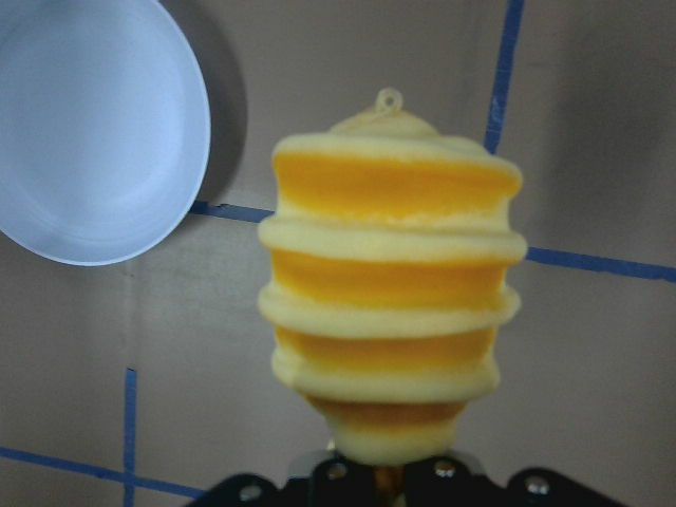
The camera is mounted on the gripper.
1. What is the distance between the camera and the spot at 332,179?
around 108 mm
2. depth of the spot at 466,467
around 115 mm
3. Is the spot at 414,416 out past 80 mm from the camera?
yes
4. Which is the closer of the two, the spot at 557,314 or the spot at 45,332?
the spot at 557,314
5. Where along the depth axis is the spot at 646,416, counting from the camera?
around 341 mm
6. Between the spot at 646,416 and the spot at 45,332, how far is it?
around 458 mm
